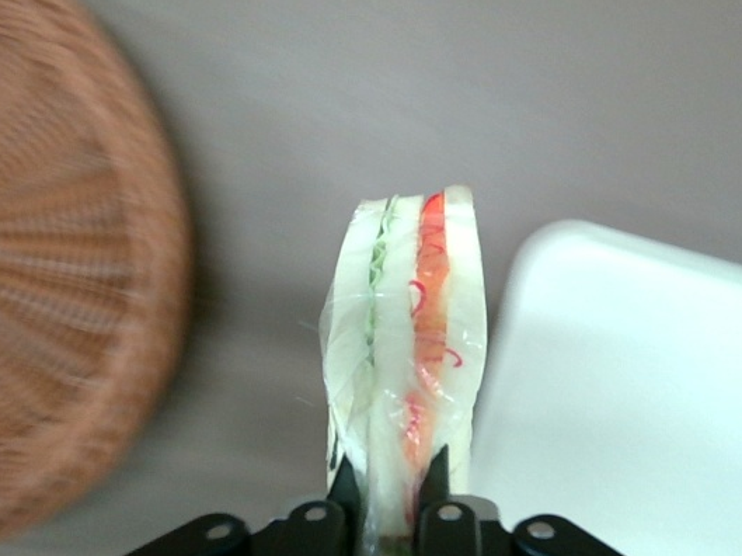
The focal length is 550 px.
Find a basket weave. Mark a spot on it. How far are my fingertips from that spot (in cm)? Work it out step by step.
Where the fingertips would meet: pixel (399, 471), depth: about 16.3 cm
Basket weave: pixel (89, 274), depth: about 27.3 cm
Ahead = object depth - fingertip depth = 27.3 - 16.3 = 11.0 cm
Right of the fingertips: about -16.5 cm
Down from the fingertips: about -6.4 cm
Straight-line distance = sqrt(ahead^2 + right^2 + down^2) = sqrt(11.0^2 + (-16.5)^2 + (-6.4)^2) = 20.8 cm
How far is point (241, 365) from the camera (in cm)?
29.9
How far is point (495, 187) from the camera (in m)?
0.296
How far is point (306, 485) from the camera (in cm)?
31.1
